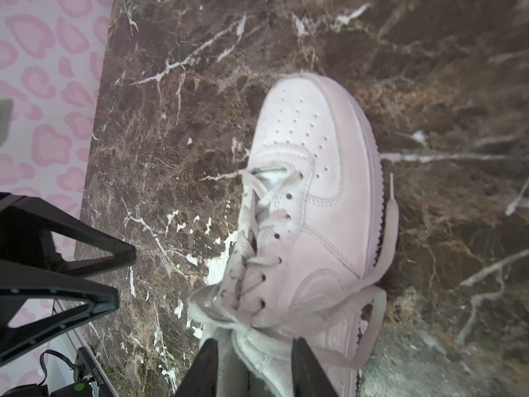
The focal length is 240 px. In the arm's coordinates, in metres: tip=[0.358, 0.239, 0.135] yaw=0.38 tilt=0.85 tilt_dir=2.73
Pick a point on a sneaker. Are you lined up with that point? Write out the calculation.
Sneaker: at (296, 287)
Going straight down, the gripper lands at: (299, 323)
Error right in the picture: about -0.006 m
Error up in the picture: about 0.015 m
Picture right, in the arm's axes = (cos(yaw), sin(yaw)) = (cos(0.38), sin(0.38)) = (0.929, 0.371)
Picture up, in the arm's axes = (-sin(yaw), cos(yaw)) = (-0.371, 0.929)
Move = error right * picture right + error up * picture up = -0.006 * (0.929, 0.371) + 0.015 * (-0.371, 0.929) = (-0.011, 0.012) m
Target = tip + move = (0.358, 0.239) + (-0.011, 0.012) = (0.347, 0.251) m
Length of the move = sqrt((-0.011)^2 + 0.012^2) = 0.016 m
Lined up (within 0.02 m)? 0.016 < 0.02, so yes
